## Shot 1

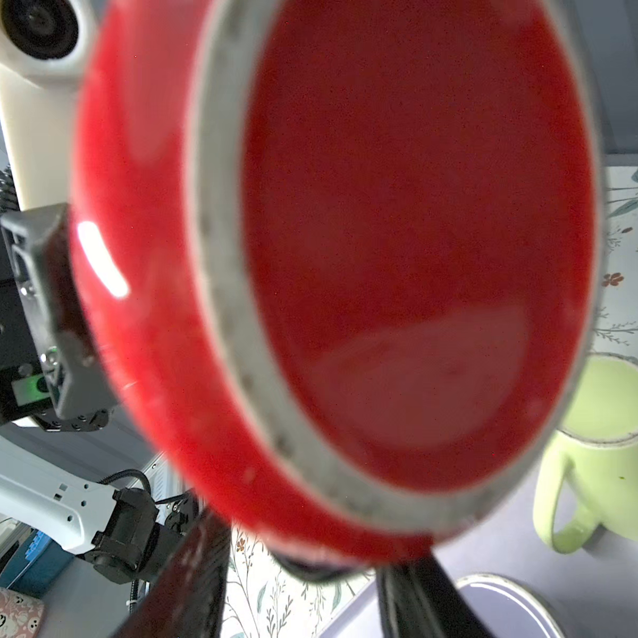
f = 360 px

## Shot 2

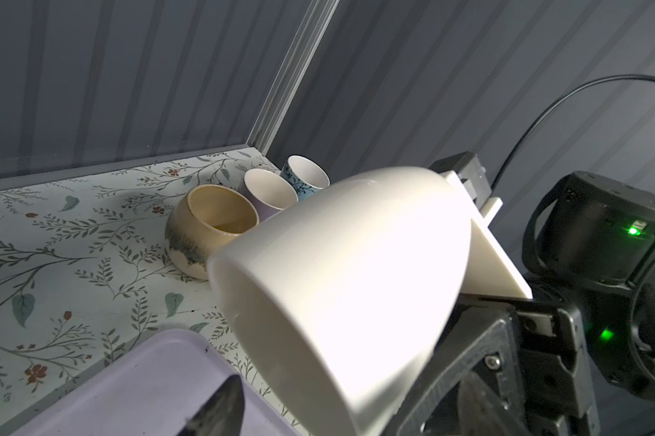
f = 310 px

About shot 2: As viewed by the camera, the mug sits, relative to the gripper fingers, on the left.
